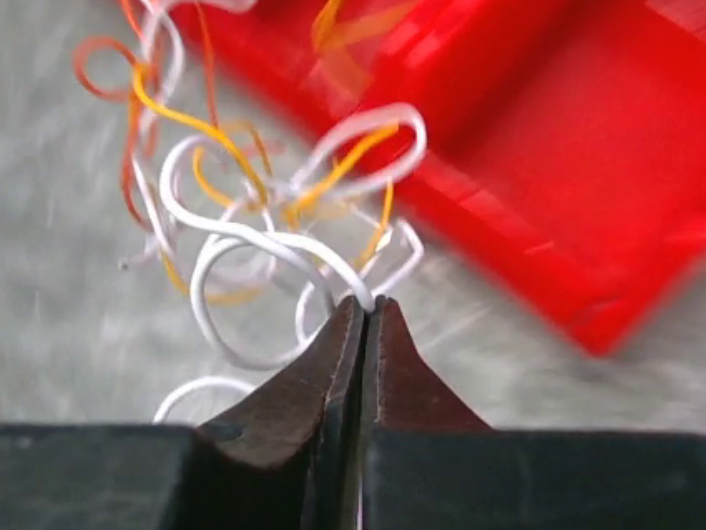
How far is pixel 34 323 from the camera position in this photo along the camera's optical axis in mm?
323

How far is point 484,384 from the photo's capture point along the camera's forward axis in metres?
0.277

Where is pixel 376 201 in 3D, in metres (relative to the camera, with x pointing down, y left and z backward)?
(-0.029, -0.011, -0.303)

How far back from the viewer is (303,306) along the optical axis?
0.939 feet

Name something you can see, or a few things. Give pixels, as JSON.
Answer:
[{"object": "white cable", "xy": [323, 266]}]

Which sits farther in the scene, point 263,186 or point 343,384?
point 263,186

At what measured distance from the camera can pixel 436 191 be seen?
0.828ft

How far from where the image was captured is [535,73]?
0.981 feet

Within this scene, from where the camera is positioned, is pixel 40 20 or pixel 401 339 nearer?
pixel 401 339

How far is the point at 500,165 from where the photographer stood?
0.293 metres

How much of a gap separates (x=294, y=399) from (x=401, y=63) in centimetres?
17.3

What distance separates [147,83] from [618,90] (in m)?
0.235

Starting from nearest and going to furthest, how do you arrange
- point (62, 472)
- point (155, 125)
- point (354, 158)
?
point (62, 472), point (354, 158), point (155, 125)

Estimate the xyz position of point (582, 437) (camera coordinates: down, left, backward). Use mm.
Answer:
(9, -12, -33)

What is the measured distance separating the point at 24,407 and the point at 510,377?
0.732 ft

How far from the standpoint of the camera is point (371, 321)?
0.419 ft

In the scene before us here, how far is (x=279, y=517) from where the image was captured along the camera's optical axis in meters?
0.051
